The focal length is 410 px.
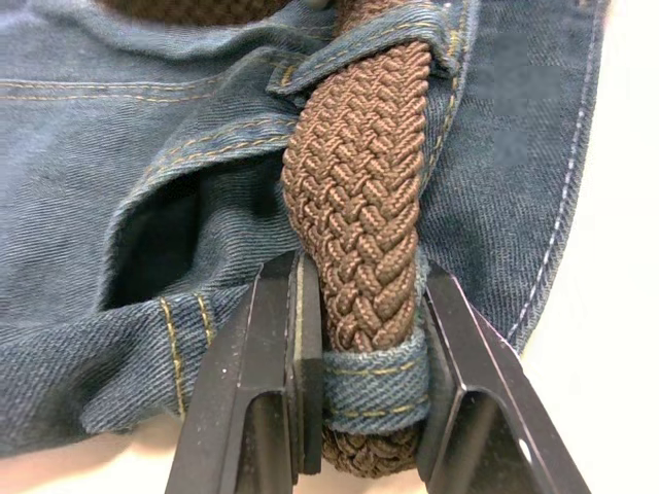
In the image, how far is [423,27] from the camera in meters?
0.097

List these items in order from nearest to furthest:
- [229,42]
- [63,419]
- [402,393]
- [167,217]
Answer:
[402,393]
[63,419]
[167,217]
[229,42]

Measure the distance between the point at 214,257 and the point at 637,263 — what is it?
116 millimetres

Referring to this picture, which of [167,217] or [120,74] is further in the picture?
[120,74]

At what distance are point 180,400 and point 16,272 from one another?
7.2 cm

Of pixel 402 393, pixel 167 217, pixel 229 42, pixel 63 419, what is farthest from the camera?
pixel 229 42

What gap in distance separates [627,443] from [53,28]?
24.6 cm

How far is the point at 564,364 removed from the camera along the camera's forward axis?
10.2 cm

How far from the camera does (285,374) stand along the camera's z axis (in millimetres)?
60

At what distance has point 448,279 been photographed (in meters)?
0.081

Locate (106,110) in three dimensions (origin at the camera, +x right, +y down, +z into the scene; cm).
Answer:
(-7.9, -4.9, 14.7)

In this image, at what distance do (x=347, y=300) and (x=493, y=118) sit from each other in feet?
0.269

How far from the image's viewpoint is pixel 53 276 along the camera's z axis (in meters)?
0.115

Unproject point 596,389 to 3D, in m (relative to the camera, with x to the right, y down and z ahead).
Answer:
(0.068, 0.036, 0.100)

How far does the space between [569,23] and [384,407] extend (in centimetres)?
14.0

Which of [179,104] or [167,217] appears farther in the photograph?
[179,104]

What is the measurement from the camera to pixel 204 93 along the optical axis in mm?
139

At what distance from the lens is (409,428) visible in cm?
6.8

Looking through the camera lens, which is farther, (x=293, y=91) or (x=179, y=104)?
(x=179, y=104)

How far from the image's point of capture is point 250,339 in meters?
0.066

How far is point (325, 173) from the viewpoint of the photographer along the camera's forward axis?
8.1 centimetres

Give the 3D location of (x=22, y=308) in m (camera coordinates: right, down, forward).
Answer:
(-0.083, 0.017, 0.111)

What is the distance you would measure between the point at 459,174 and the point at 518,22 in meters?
0.067
